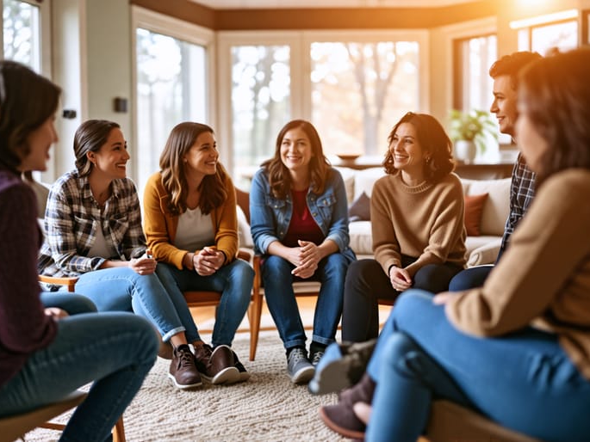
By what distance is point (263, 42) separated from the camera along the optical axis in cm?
718

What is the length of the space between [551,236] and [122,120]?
5.00 m

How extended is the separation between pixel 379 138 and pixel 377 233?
4.51m

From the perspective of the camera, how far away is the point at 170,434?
2.42 meters

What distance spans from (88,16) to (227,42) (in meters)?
2.07

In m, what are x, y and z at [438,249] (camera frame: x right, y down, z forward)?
(0.58, 0.12, 2.83)

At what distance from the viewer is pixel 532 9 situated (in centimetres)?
645

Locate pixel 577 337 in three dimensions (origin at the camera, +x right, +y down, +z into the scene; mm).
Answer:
(531, 219, 1319)

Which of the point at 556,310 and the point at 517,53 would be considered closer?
the point at 556,310

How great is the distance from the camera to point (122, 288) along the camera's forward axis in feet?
9.24

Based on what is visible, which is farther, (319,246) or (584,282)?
(319,246)

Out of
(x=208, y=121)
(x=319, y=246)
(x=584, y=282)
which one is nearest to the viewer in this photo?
(x=584, y=282)

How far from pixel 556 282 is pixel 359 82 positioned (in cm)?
622

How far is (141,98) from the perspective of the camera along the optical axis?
20.4ft

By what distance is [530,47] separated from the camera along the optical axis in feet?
21.7

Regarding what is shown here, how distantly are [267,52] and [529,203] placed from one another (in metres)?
5.13

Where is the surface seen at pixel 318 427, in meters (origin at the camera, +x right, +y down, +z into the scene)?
(0.08, 0.74, 2.48)

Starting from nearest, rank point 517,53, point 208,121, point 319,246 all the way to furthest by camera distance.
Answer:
1. point 517,53
2. point 319,246
3. point 208,121

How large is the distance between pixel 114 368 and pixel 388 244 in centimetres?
150

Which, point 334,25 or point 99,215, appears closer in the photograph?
point 99,215

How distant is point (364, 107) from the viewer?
24.0ft

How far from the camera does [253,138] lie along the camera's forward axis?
23.9 ft

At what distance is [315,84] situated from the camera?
23.9ft
